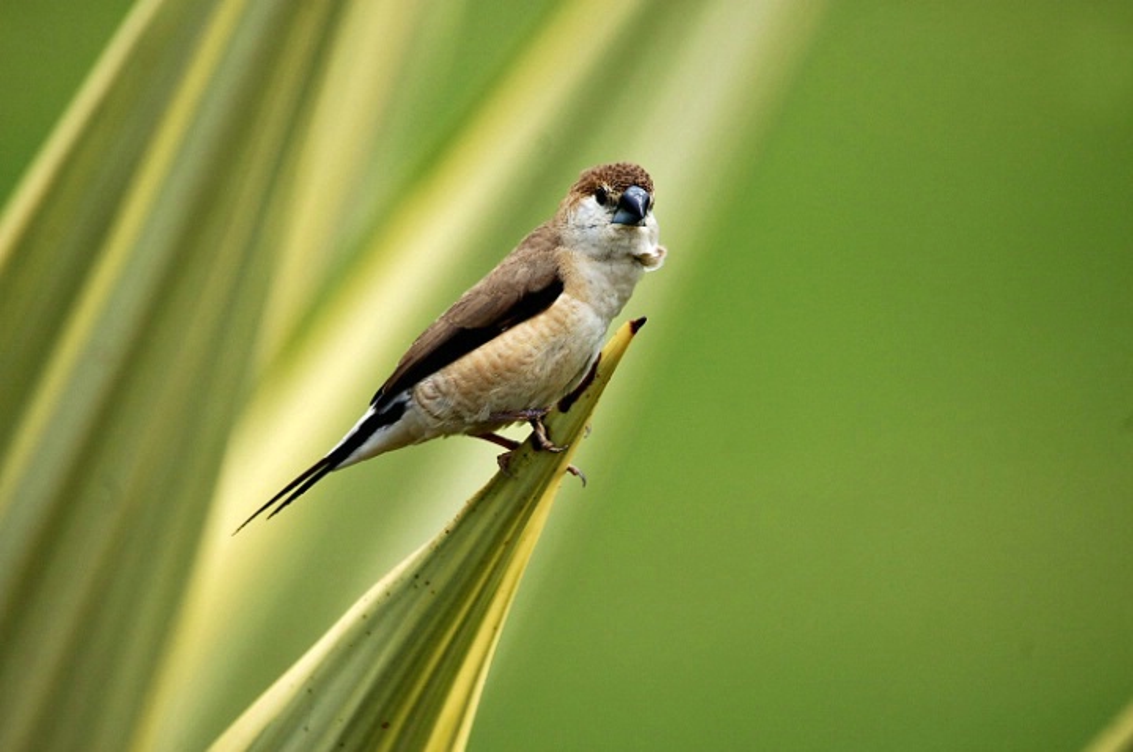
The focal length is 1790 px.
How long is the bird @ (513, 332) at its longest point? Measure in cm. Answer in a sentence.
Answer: From one end to the other, the bird @ (513, 332) is roughly 10.6cm.
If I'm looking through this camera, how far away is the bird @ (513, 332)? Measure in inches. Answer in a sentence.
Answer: In this image, the depth of the bird @ (513, 332) is roughly 14.0in.
